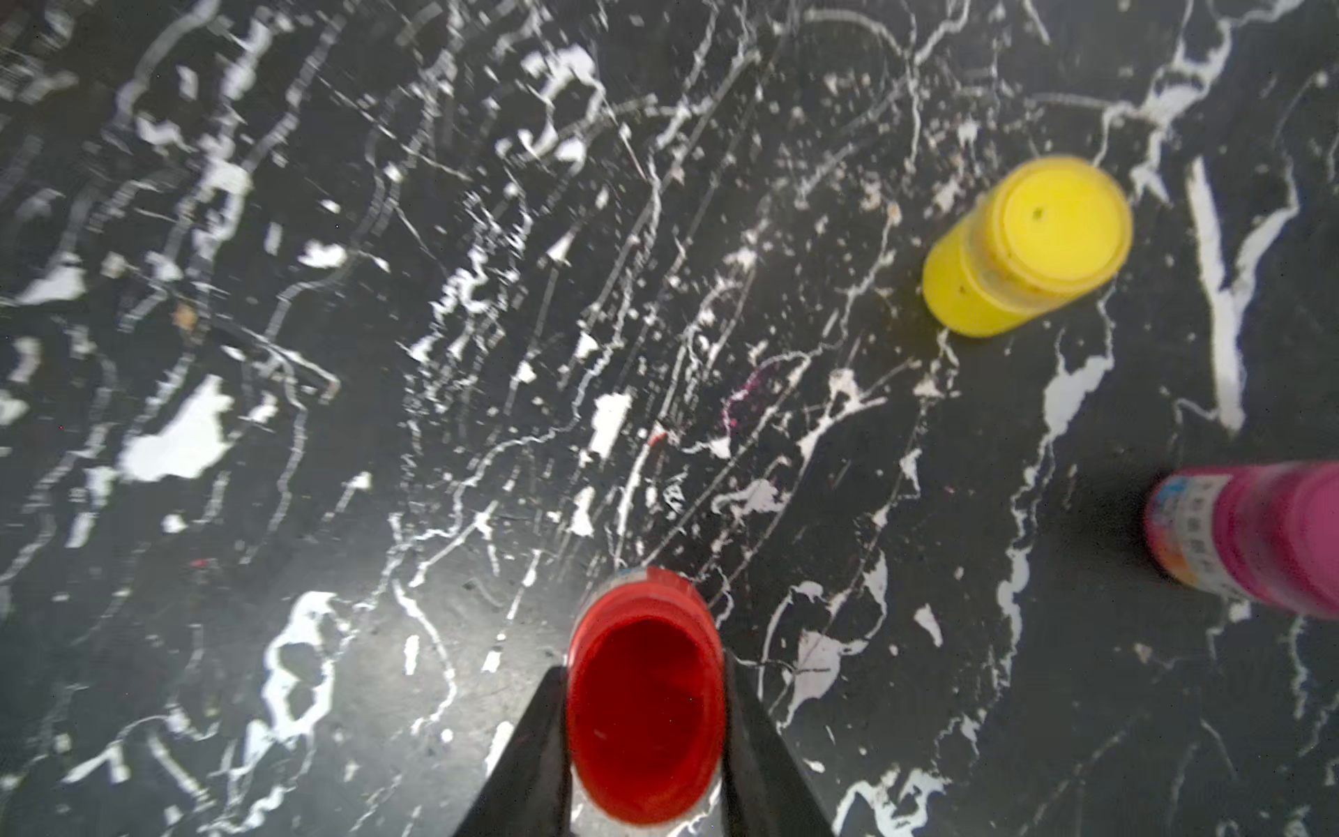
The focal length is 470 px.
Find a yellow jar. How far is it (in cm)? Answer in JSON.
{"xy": [1039, 245], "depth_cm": 11.3}
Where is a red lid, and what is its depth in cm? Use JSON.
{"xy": [621, 762], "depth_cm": 7.7}
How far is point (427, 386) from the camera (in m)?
0.151
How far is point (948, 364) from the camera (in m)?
0.145
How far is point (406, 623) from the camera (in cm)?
14.4
